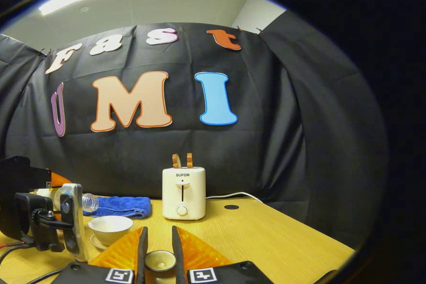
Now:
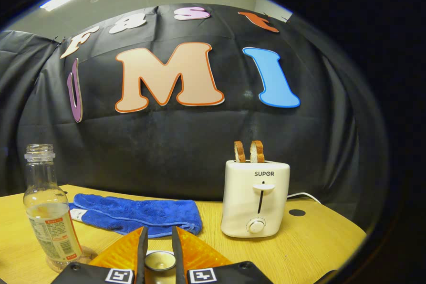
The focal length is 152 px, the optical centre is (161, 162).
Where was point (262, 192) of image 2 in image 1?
[182, 186]
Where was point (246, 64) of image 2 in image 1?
[194, 89]
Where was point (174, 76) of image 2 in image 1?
[135, 103]
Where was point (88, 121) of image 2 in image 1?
[68, 136]
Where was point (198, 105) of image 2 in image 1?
[152, 126]
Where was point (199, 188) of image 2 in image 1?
[153, 189]
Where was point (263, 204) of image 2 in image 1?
[184, 194]
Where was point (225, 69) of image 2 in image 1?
[176, 95]
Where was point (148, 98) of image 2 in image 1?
[115, 120]
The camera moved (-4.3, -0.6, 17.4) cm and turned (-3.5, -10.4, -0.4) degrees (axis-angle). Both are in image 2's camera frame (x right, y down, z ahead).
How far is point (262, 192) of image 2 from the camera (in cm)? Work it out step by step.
Match in image 1: (182, 186)
Lens distortion: too large to triangulate
Estimated depth: about 21.5 cm
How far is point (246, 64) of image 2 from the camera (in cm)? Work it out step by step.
Match in image 1: (194, 89)
Lens distortion: too large to triangulate
Estimated depth: about 35.8 cm
